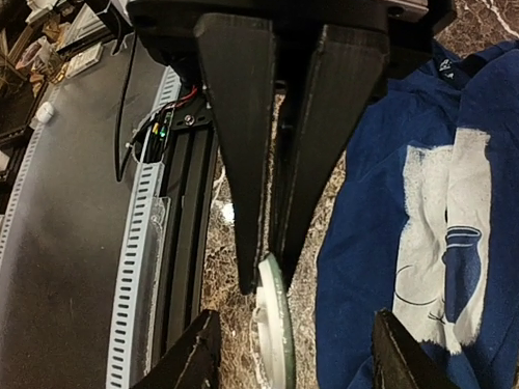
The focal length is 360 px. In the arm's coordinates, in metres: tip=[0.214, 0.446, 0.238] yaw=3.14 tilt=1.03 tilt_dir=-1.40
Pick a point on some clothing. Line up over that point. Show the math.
Clothing: at (458, 157)
Going straight down, the gripper lands at: (296, 327)
Offset right in the picture ~ 0.094 m
Offset up in the picture ~ 0.137 m
Picture right, in the arm's axes = (cos(yaw), sin(yaw)) = (cos(3.14), sin(3.14)) = (-1.000, 0.002)
Picture up, in the arm's axes = (-sin(yaw), cos(yaw)) = (-0.002, -1.000)
Move = offset right * picture right + offset up * picture up = 0.094 * (-1.000, 0.002) + 0.137 * (-0.002, -1.000) = (-0.094, -0.137) m
Target = tip + move = (0.214, 0.446) + (-0.094, -0.137) = (0.120, 0.309) m
Length of the move = sqrt((-0.094)**2 + (-0.137)**2) = 0.166 m
Lined up before the move (within 0.02 m)? 0.166 >= 0.02, so no
